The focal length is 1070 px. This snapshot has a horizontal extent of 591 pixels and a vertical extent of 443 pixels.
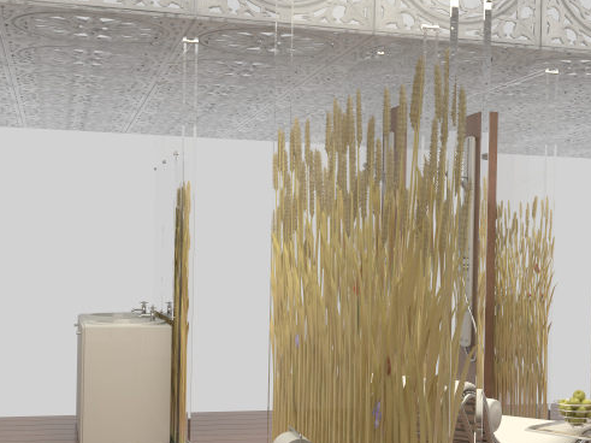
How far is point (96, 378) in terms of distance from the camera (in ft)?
22.3

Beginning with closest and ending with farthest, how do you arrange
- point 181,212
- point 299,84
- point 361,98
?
point 361,98 → point 299,84 → point 181,212

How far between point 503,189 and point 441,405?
6085mm

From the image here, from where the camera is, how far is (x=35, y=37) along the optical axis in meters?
7.99

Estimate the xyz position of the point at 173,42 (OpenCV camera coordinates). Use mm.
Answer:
(-872, -1294, 7942)

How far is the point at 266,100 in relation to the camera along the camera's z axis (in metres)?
10.7

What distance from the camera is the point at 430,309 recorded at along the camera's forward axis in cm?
218

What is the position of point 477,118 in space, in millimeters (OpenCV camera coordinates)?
(368, -209, 2148)

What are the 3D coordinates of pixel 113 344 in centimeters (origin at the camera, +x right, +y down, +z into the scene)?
(-114, 78, 684)

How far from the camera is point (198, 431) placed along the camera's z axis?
7.64 metres

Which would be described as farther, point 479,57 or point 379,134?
point 379,134

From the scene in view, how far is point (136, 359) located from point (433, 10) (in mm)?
4995

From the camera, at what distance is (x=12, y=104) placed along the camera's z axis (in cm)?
1173

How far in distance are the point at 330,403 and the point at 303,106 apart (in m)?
0.97

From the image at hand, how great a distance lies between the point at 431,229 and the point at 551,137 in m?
5.45

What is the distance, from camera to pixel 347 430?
2.78 meters

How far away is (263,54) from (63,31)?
1465mm

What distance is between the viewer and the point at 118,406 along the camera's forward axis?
6.83m

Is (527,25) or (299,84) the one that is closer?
(299,84)

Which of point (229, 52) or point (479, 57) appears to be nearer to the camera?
point (479, 57)

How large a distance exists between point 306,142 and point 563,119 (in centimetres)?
859

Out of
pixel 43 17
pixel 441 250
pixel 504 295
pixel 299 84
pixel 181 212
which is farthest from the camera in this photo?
pixel 504 295

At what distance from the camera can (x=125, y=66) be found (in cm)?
907
